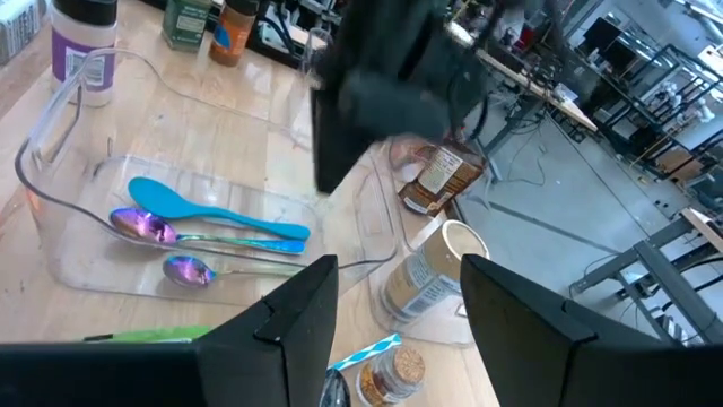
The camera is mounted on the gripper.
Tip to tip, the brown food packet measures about 12 centimeters.
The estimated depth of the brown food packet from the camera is 50 centimeters.
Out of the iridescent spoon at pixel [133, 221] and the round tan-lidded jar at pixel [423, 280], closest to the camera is the iridescent spoon.
